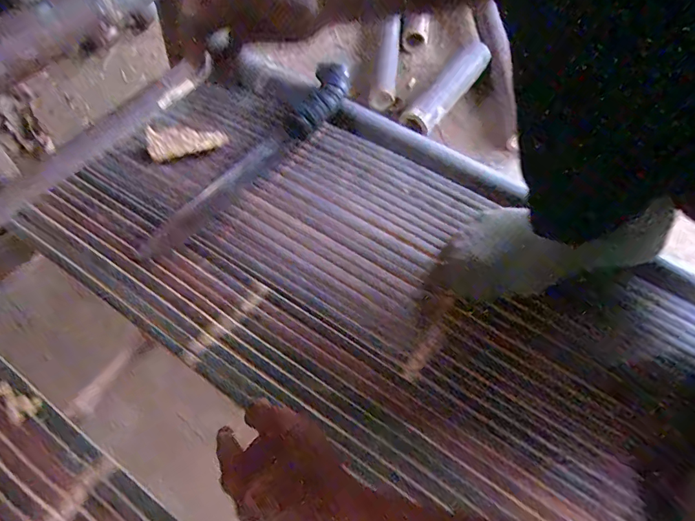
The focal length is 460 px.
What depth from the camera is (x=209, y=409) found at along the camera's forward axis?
2.493 ft

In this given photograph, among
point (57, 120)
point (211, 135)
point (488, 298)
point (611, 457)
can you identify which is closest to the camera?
point (611, 457)

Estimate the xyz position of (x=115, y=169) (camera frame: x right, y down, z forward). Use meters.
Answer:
(-0.283, -0.111, 0.534)

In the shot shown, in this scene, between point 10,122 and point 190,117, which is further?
point 10,122

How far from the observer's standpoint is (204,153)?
0.551m

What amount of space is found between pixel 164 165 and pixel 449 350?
1.274 ft

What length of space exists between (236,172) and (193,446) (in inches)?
18.69

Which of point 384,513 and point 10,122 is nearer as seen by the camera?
point 384,513

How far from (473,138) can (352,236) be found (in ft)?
2.491

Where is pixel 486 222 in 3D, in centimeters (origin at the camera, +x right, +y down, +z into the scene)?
(15.3, -4.2, 51.8)

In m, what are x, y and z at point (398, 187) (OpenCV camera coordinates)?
(0.061, -0.088, 0.558)

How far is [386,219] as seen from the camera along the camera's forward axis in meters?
0.538

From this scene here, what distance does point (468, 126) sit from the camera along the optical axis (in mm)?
1159

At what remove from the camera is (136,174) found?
53.3 cm

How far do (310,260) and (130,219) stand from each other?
20.6 cm

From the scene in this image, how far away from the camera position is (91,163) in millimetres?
527

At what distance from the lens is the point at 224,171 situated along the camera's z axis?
0.539 metres

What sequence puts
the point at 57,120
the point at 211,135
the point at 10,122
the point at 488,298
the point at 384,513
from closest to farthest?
1. the point at 384,513
2. the point at 488,298
3. the point at 211,135
4. the point at 10,122
5. the point at 57,120

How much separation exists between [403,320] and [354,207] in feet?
0.509

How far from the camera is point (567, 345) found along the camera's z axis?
471mm

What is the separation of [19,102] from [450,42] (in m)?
1.112

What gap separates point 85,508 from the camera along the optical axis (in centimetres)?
33.9

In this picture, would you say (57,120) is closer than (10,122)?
No
